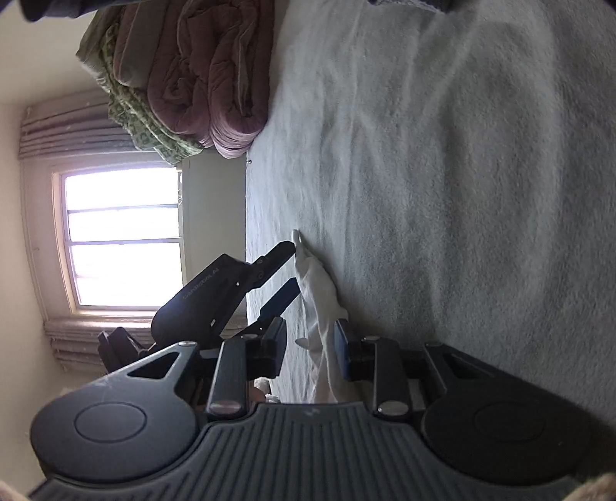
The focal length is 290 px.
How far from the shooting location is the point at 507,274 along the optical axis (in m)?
0.07

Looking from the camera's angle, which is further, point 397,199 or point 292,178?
point 292,178

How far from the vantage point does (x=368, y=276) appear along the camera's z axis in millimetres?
164

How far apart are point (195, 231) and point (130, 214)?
2.152 ft

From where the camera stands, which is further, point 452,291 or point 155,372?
point 452,291

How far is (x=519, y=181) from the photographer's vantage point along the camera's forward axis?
64 mm

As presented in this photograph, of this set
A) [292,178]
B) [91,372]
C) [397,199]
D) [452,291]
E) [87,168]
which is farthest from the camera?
[91,372]

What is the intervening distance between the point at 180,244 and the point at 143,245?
0.38 m

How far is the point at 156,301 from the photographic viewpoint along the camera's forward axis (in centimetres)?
239.9

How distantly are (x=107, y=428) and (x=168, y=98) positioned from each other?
70.4 centimetres

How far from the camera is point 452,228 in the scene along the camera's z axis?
9.5cm

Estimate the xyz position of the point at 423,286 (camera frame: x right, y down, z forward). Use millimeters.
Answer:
(48, 13, 114)

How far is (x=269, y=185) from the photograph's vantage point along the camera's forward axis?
526mm

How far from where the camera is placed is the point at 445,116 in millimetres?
90

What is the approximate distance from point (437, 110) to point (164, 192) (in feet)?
8.17

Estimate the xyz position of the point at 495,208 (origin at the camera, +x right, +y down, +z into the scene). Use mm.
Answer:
(57, -15, 74)

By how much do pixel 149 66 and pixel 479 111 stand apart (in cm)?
73.1

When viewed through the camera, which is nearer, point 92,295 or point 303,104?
point 303,104

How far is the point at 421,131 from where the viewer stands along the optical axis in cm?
10.6

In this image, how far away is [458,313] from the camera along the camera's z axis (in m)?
0.09

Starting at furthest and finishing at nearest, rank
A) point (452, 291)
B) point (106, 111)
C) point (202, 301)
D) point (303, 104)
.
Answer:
point (106, 111)
point (303, 104)
point (202, 301)
point (452, 291)

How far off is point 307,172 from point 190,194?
209.7 centimetres

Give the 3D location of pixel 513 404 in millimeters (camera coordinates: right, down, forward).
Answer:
(48, 35, 48)
